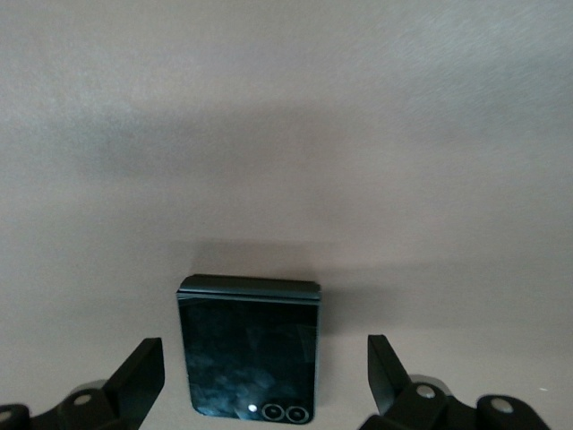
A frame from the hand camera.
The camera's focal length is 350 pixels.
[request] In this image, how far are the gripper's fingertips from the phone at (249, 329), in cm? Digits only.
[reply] 1.0
